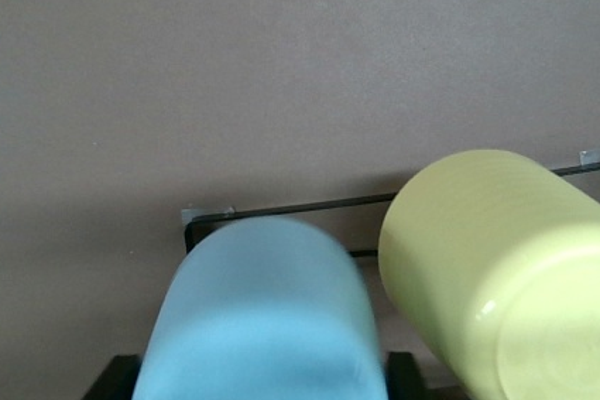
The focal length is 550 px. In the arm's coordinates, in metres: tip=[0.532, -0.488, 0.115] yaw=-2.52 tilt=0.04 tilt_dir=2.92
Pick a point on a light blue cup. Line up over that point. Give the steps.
Light blue cup: at (259, 366)
Going straight down, the gripper lands at: (265, 374)
Offset right in the image ≈ 0.001 m
Offset up in the image ≈ 0.024 m
Image right, in the arm's axes = (cos(yaw), sin(yaw)) = (cos(-2.52), sin(-2.52)) = (-0.813, -0.582)
Image up, in the arm's axes = (-sin(yaw), cos(yaw)) = (0.582, -0.813)
Move = offset right * image right + offset up * image up = 0.001 * (-0.813, -0.582) + 0.024 * (0.582, -0.813) = (0.013, -0.020) m
Goal = tip + move = (0.532, -0.488) + (0.013, -0.020) = (0.545, -0.508) m
Distance to move = sqrt(0.013^2 + (-0.020)^2) = 0.024 m
Lined up to begin with (within 0.02 m)? 0.024 >= 0.02, so no
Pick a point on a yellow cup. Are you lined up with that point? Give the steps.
Yellow cup: at (542, 294)
Going straight down, the gripper lands at: (265, 374)
Offset right in the image ≈ 0.068 m
Offset up in the image ≈ 0.035 m
Image right, in the arm's axes = (cos(yaw), sin(yaw)) = (cos(-2.52), sin(-2.52)) = (-0.813, -0.582)
Image up, in the arm's axes = (-sin(yaw), cos(yaw)) = (0.582, -0.813)
Move = offset right * image right + offset up * image up = 0.068 * (-0.813, -0.582) + 0.035 * (0.582, -0.813) = (-0.035, -0.068) m
Goal = tip + move = (0.532, -0.488) + (-0.035, -0.068) = (0.497, -0.556) m
Distance to move = sqrt((-0.035)^2 + (-0.068)^2) = 0.076 m
Lined up (within 0.02 m)? 0.076 >= 0.02, so no
